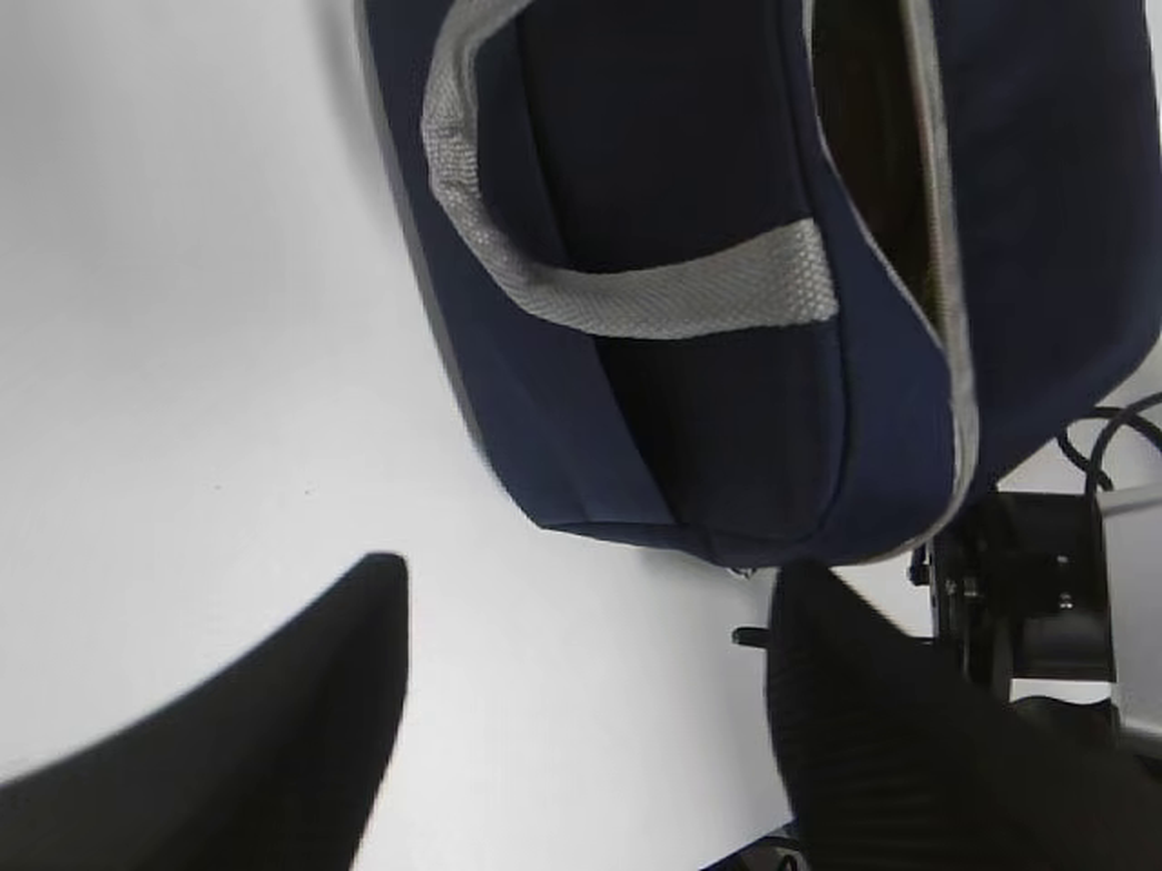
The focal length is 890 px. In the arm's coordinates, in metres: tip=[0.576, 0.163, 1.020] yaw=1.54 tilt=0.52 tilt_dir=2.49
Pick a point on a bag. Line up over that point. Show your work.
Bag: at (785, 267)
Spot straight below the gripper: (387, 511)
Error right in the picture: about 0.043 m
Error up in the picture: about 0.059 m
Picture right, in the arm's axes = (cos(yaw), sin(yaw)) = (cos(1.54), sin(1.54)) = (0.031, 1.000)
Picture up, in the arm's axes = (-sin(yaw), cos(yaw)) = (-1.000, 0.031)
Move = error right * picture right + error up * picture up = 0.043 * (0.031, 1.000) + 0.059 * (-1.000, 0.031) = (-0.058, 0.045) m
New position = tip + move = (0.576, 0.163) + (-0.058, 0.045) = (0.518, 0.208) m
Distance to move = sqrt((-0.058)^2 + 0.045^2) = 0.073 m
Lined up already (within 0.02 m)? 0.073 >= 0.02, so no
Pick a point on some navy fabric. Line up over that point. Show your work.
Navy fabric: at (1046, 77)
Spot straight below the gripper: (387, 511)
Error right in the picture: about 0.128 m
Error up in the picture: about 0.116 m
Picture right, in the arm's axes = (cos(yaw), sin(yaw)) = (cos(1.54), sin(1.54)) = (0.031, 1.000)
Picture up, in the arm's axes = (-sin(yaw), cos(yaw)) = (-1.000, 0.031)
Move = error right * picture right + error up * picture up = 0.128 * (0.031, 1.000) + 0.116 * (-1.000, 0.031) = (-0.112, 0.132) m
New position = tip + move = (0.576, 0.163) + (-0.112, 0.132) = (0.464, 0.295) m
Distance to move = sqrt((-0.112)^2 + 0.132^2) = 0.173 m
Lined up already (within 0.02 m)? 0.173 >= 0.02, so no
